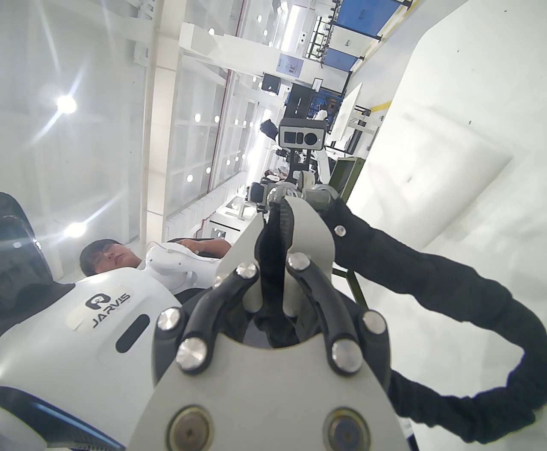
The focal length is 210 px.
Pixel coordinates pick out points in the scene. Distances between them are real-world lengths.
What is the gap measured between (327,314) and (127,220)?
4.942m

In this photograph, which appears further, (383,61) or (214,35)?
(214,35)

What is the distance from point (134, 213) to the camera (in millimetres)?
4169

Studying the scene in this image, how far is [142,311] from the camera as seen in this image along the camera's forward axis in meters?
0.355

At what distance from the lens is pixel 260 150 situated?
5.145 m

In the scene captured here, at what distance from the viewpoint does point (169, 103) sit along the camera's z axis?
3.601 m

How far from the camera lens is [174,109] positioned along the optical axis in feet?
12.010

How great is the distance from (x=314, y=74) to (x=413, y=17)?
1.957m

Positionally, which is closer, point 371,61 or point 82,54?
point 82,54

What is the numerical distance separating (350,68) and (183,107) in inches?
137.79

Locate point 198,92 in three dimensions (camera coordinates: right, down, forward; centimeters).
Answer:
(-157.6, -268.0, 432.2)

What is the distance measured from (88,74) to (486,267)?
4.232 meters

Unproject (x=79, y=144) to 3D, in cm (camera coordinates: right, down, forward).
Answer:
(-282.8, -106.3, 284.1)

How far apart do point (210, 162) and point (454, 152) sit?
18.588 feet

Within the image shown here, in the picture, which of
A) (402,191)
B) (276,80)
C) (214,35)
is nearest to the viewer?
(402,191)

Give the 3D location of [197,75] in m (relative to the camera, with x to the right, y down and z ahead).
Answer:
(-1.536, -2.928, 4.135)

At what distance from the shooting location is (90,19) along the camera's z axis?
7.782ft

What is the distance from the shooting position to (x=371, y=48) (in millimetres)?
3455

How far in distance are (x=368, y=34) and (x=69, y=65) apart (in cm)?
439.7

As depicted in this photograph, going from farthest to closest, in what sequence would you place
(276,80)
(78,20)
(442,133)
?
(276,80) → (78,20) → (442,133)

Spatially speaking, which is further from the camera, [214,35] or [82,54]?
[214,35]

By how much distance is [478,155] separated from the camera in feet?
0.687

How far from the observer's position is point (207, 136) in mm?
4985
